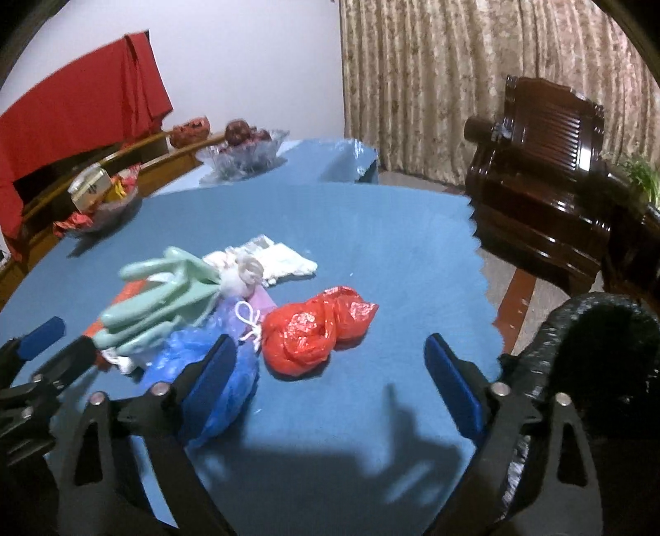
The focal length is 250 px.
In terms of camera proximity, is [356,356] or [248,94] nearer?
[356,356]

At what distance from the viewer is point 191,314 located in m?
0.174

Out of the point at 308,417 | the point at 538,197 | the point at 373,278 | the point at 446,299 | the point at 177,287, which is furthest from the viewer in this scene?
the point at 538,197

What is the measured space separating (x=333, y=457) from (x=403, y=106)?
2265 millimetres

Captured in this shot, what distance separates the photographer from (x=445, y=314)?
0.669 ft

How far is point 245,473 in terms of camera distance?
0.369 ft

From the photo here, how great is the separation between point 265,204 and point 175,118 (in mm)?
1452

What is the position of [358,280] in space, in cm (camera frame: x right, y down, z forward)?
(2.6, 1.0, 24.7)

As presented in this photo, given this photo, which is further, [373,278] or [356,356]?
[373,278]

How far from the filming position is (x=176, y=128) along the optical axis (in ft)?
3.391

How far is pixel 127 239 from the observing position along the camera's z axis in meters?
0.395

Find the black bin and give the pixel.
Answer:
[598, 351]

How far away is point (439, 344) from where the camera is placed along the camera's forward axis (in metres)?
0.094

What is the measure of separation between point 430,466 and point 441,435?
0.022 meters

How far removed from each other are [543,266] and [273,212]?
119.3cm

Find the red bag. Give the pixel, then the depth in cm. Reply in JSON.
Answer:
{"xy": [318, 330], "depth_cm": 15.9}

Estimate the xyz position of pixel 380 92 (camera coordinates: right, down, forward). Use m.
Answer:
(0.432, -1.554, 1.783)

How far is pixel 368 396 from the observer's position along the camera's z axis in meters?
0.154

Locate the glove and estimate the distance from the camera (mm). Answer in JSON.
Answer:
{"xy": [161, 293], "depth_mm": 155}

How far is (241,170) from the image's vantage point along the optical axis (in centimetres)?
58.1
